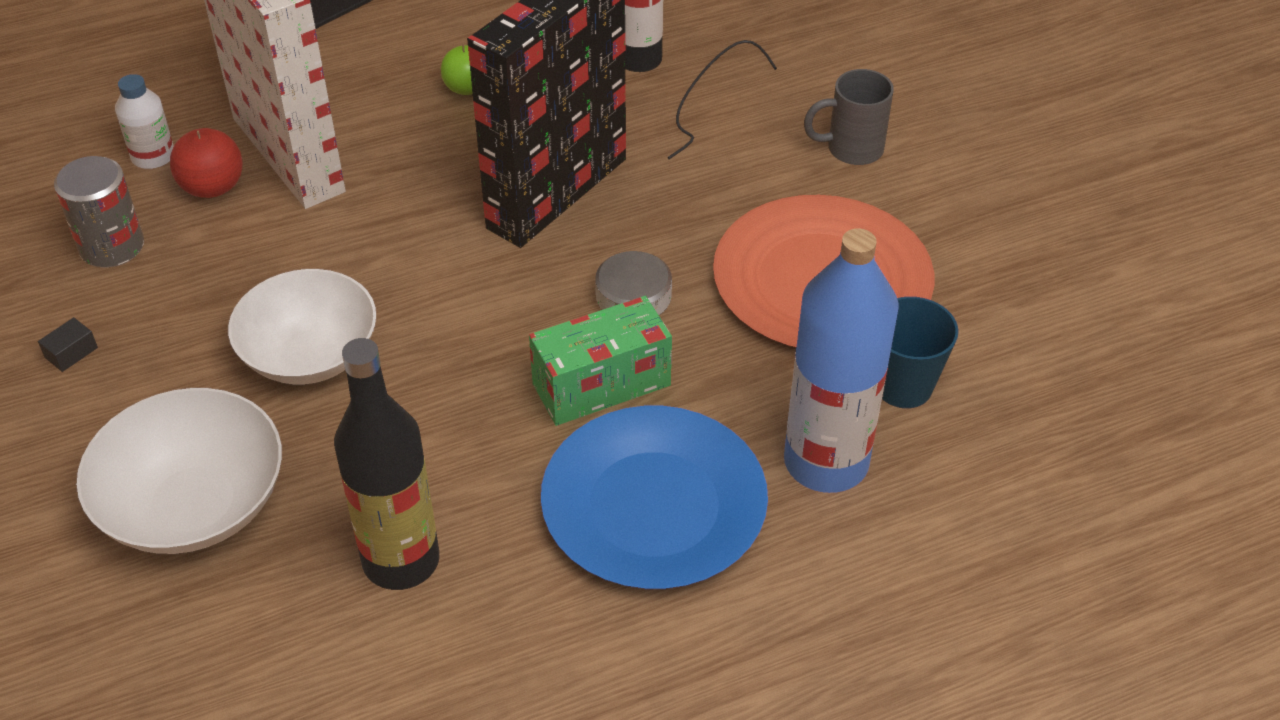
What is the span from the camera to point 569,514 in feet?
5.054

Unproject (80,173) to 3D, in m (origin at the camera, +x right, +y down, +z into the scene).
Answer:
(-0.619, -0.206, 1.725)

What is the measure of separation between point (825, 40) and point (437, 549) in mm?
937

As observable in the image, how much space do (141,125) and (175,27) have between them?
0.290 meters

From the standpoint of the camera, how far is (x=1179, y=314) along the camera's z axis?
68.46 inches

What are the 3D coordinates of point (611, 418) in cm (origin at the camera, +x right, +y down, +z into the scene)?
(-2.9, 6.0, 161.2)

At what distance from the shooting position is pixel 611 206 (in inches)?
72.96

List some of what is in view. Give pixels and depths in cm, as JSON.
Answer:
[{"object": "bowl", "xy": [300, 324], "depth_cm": 171.8}, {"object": "can", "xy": [99, 211], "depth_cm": 171.7}]

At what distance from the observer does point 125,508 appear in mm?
1543

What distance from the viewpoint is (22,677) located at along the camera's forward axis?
4.698 ft

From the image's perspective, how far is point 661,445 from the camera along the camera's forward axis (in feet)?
5.267

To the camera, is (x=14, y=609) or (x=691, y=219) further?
(x=691, y=219)

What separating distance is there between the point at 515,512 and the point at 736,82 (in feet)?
2.377

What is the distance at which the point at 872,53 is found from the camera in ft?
6.723

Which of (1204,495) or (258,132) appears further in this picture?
(258,132)

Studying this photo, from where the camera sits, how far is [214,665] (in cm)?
144.1

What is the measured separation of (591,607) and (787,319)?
42.3 cm

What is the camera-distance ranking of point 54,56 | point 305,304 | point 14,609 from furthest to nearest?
point 54,56
point 305,304
point 14,609
